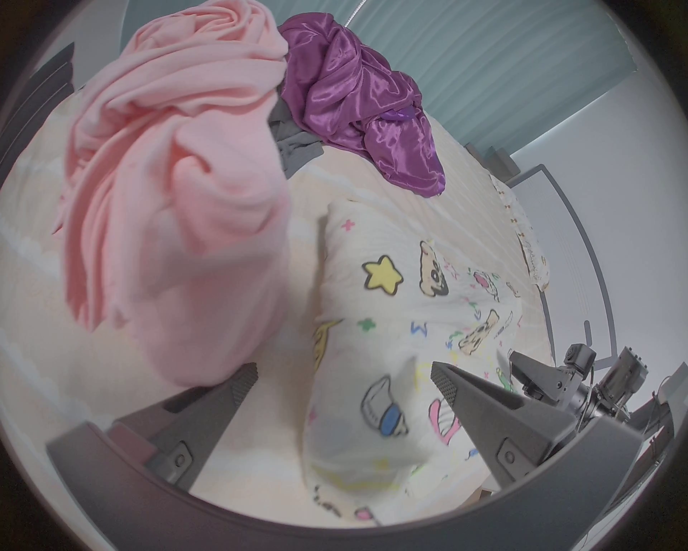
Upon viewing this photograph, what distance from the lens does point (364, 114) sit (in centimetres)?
16.9

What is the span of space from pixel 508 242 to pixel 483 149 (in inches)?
53.86

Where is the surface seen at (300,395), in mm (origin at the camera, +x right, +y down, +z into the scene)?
(-25, 70, 96)

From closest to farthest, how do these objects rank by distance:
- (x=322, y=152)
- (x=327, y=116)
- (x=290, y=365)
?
(x=290, y=365) < (x=327, y=116) < (x=322, y=152)

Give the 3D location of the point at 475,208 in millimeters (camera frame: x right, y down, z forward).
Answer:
(360, -182, 421)

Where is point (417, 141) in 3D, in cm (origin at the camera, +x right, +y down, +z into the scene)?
(10.5, -19.0, 21.7)

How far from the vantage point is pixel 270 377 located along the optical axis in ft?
0.302

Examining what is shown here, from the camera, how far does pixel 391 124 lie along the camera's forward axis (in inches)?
7.44

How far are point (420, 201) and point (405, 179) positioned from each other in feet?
0.136

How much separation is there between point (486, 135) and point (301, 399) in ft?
6.686

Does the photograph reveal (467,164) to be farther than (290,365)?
Yes

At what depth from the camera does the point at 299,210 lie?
141 mm

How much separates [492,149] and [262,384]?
2130mm

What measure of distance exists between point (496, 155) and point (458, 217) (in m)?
1.689

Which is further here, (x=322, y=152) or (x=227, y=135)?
(x=322, y=152)

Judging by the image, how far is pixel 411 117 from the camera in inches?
7.64

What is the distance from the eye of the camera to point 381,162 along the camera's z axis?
214 mm

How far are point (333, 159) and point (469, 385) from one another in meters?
0.224

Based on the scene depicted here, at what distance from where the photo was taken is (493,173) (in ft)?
3.964

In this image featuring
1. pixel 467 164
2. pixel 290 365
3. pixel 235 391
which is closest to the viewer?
pixel 235 391

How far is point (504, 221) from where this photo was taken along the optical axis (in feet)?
2.251

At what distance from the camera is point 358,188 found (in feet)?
0.614

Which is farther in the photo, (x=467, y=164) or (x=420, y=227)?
(x=467, y=164)
